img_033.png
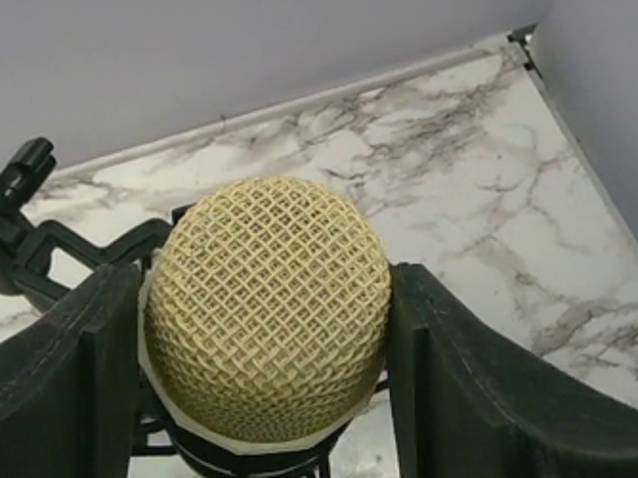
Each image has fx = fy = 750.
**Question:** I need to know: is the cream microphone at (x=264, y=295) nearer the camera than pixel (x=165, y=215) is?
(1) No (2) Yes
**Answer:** (2)

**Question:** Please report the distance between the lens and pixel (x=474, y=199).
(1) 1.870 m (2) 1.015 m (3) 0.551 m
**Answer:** (3)

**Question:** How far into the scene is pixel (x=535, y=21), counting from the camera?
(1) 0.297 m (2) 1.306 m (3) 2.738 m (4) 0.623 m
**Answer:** (4)

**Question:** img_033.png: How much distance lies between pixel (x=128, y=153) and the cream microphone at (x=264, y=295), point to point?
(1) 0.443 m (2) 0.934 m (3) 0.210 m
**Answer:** (1)

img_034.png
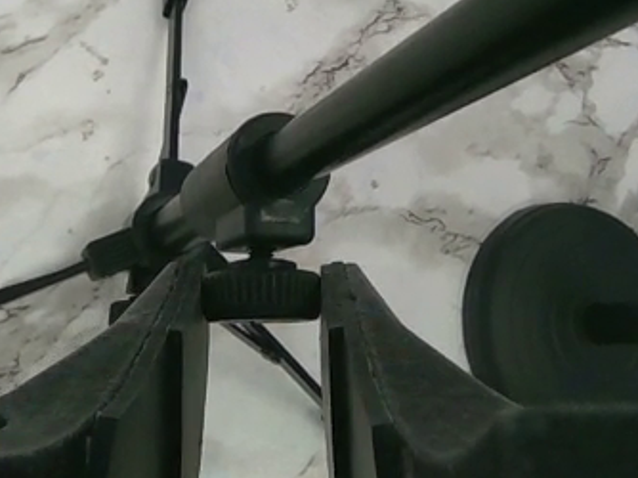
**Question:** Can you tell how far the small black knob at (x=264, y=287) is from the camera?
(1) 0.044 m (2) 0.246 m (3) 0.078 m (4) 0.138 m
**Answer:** (4)

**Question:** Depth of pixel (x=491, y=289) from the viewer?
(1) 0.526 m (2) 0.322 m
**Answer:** (2)

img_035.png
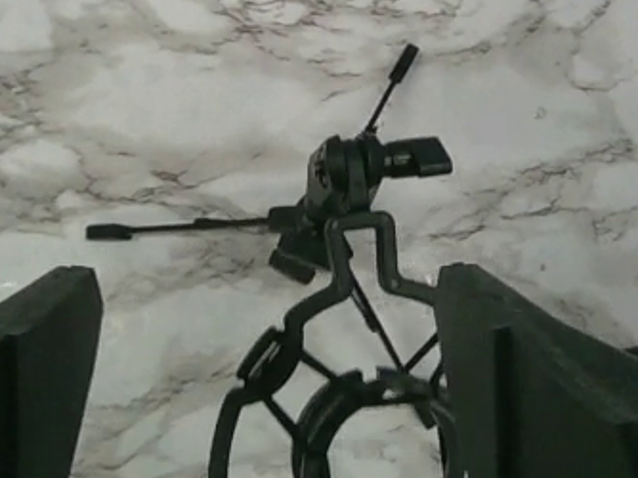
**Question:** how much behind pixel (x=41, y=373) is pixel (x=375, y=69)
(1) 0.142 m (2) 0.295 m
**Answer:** (2)

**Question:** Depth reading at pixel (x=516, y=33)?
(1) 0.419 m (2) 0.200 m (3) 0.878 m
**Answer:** (1)

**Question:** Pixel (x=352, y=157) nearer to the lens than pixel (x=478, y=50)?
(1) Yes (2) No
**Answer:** (1)

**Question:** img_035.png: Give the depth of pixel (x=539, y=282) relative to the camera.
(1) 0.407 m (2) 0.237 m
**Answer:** (1)

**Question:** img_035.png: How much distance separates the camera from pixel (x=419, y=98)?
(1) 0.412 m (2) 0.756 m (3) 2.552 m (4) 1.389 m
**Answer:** (1)

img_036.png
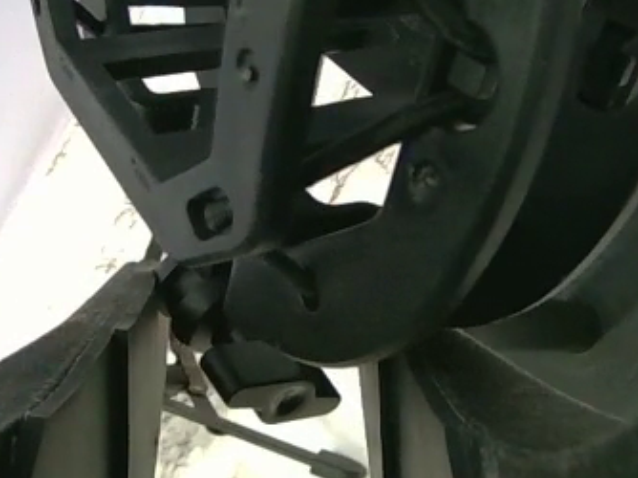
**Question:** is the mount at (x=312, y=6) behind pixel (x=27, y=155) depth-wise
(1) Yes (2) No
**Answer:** (2)

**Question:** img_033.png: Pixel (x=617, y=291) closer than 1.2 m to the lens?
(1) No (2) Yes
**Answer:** (2)

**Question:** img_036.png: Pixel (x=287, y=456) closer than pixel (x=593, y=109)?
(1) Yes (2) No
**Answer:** (2)

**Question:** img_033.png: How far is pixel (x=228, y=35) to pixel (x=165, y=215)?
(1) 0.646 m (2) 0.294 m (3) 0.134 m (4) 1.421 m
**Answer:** (3)

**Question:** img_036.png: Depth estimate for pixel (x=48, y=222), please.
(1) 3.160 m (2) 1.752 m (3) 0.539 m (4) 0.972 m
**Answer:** (3)

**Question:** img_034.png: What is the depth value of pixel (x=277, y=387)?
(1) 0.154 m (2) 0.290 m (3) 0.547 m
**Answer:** (2)

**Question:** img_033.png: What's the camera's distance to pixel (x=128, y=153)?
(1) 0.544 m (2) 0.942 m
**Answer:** (1)

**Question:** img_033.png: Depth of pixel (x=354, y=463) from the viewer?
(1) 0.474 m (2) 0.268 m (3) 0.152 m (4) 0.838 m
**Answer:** (1)

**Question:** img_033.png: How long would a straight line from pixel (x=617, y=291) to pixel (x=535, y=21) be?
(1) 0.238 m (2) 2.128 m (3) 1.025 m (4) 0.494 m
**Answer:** (1)

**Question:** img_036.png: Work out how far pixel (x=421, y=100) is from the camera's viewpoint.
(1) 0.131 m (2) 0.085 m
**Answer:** (2)

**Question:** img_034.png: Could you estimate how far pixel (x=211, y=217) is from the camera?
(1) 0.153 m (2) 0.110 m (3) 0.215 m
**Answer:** (1)

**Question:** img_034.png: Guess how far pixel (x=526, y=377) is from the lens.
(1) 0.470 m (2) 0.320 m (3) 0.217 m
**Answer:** (2)

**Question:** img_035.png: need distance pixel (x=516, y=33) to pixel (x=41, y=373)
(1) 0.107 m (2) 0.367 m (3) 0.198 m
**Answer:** (2)

